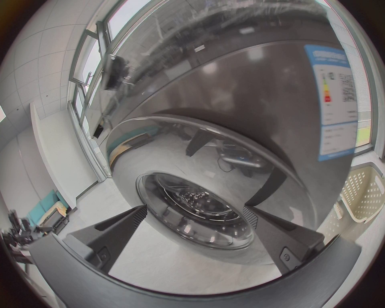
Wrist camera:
Measured in 3D, the distance from point (284, 110) to point (268, 108) is 14 millimeters.
Relative to the camera, point (263, 87) sits at a depth of 67 millimeters.
The distance between the lens and point (225, 68) is 71 millimeters.
A string stretched from point (146, 74) to point (237, 81) would measure 97 millimeters.
